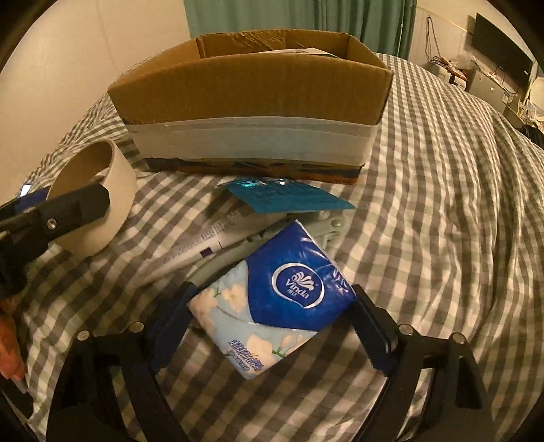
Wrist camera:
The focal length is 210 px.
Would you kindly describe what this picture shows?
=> A black gripper is around a blue and white packet with a floral pattern, with an open cardboard box, a beige roll and a few slender items behind it on checked fabric.
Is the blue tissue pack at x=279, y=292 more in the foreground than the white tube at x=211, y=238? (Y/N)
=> Y
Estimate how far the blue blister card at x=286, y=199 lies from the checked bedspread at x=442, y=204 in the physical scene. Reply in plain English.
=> They're about 6.2 in apart.
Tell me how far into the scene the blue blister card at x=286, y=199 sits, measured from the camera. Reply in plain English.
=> Estimated at 4.4 in.
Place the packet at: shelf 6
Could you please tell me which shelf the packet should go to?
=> Shelf 6
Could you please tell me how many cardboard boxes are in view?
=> There is one cardboard box.
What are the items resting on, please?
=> Black and white checked fabric
